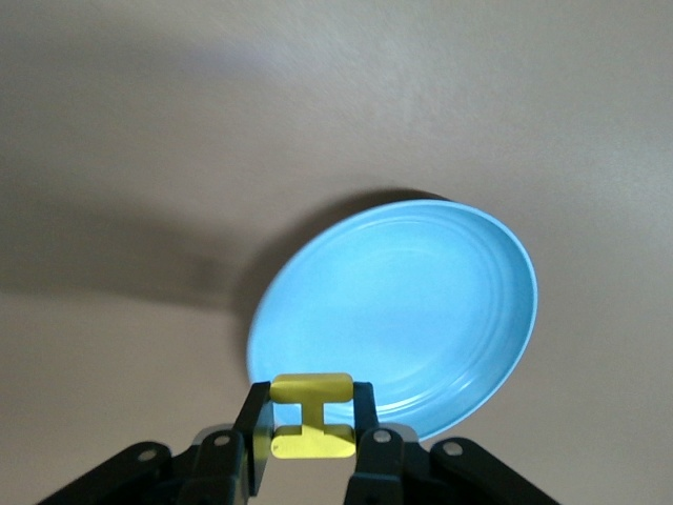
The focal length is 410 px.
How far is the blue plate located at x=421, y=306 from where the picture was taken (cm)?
About 27.8 centimetres

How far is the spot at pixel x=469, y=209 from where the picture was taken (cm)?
About 23.0 centimetres

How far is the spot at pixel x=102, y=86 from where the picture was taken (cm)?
About 18.7 centimetres

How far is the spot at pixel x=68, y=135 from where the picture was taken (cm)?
About 19.2 centimetres

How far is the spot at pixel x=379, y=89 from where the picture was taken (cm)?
About 21.7 centimetres

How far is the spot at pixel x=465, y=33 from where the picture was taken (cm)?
About 21.5 centimetres

